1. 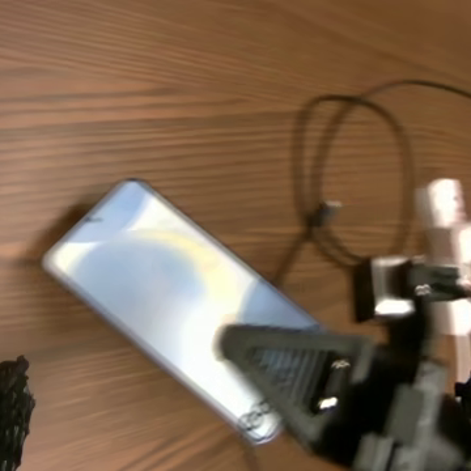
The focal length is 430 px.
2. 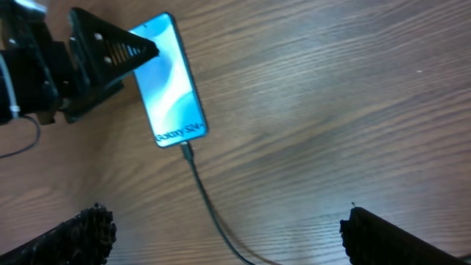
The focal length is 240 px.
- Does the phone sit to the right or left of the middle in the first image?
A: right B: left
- B: left
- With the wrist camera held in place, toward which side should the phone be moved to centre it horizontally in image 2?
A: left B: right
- B: right
